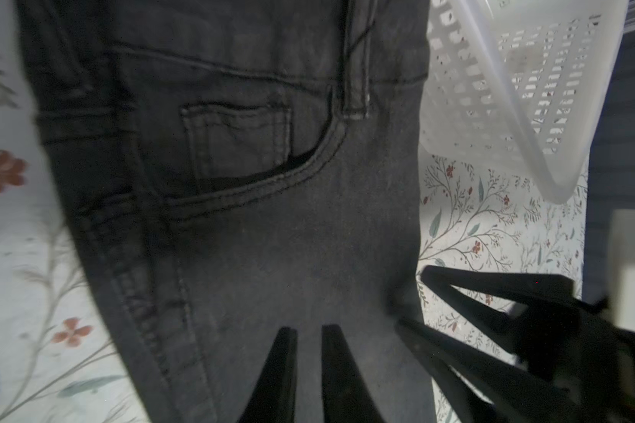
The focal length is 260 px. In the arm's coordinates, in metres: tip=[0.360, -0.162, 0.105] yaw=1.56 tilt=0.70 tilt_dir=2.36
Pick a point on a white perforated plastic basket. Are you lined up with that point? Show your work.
White perforated plastic basket: pixel (524, 34)
Going straight down, the gripper lands at: (256, 291)
Error right in the image ~ 0.271 m
Error up in the image ~ 0.199 m
Image right, in the arm's axes = (cos(yaw), sin(yaw)) = (cos(1.56), sin(1.56)) = (0.011, 1.000)
Image up, in the arm's axes = (-sin(yaw), cos(yaw)) = (-1.000, 0.011)
Move = error right * image right + error up * image up = 0.271 * (0.011, 1.000) + 0.199 * (-1.000, 0.011) = (-0.196, 0.273) m
Goal = tip + move = (0.360, -0.162) + (-0.196, 0.273) = (0.164, 0.111) m
Distance to move = sqrt((-0.196)**2 + 0.273**2) = 0.336 m
Lined up (within 0.02 m)? 0.336 >= 0.02, so no
